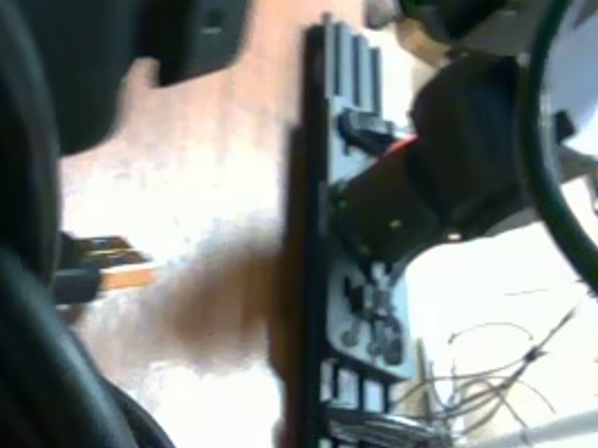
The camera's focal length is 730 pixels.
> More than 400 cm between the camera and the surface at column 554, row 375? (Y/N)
N
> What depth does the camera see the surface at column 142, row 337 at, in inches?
14.3 in
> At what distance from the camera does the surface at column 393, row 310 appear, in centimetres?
46.1 cm
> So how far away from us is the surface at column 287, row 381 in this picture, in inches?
16.4 in
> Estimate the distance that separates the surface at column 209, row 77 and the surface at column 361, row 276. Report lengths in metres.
0.166 m
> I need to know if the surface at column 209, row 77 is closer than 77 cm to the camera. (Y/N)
Y
